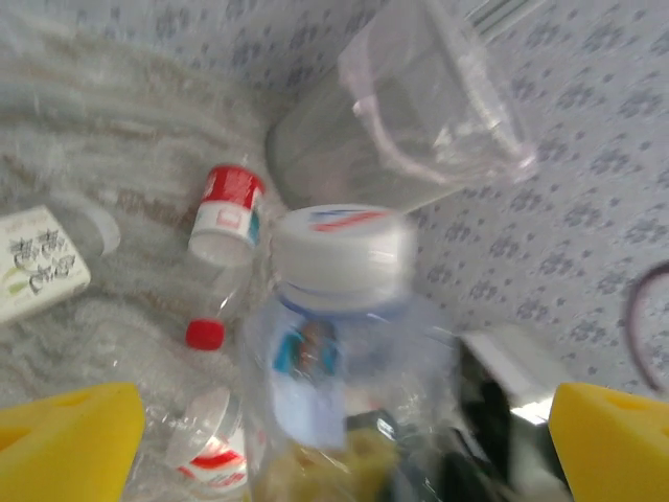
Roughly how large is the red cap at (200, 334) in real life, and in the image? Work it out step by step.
Real span ≈ 3.1 cm
Endpoints: (186, 334), (224, 334)
Span in the image = 224 − 186 = 38 px
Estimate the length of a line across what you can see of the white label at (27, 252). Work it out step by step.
Real span ≈ 6.4 cm
Endpoints: (13, 214), (48, 305)
Span in the image = √((48 − 13)² + (305 − 214)²) = 97 px
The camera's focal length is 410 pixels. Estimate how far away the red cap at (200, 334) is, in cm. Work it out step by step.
Depth = focal length × real span ÷ span in the image = 410 × 3.1 ÷ 38 = 33.4 cm
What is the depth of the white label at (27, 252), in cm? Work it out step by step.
Depth = focal length × real span ÷ span in the image = 410 × 6.4 ÷ 97 = 27.1 cm
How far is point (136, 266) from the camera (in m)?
0.370
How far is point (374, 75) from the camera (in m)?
0.437
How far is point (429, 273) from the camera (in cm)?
79.3
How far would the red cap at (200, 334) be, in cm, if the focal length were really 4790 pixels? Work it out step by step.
Depth = focal length × real span ÷ span in the image = 4790 × 3.1 ÷ 38 = 390.8 cm
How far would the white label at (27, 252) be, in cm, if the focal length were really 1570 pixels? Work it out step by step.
Depth = focal length × real span ÷ span in the image = 1570 × 6.4 ÷ 97 = 103.6 cm
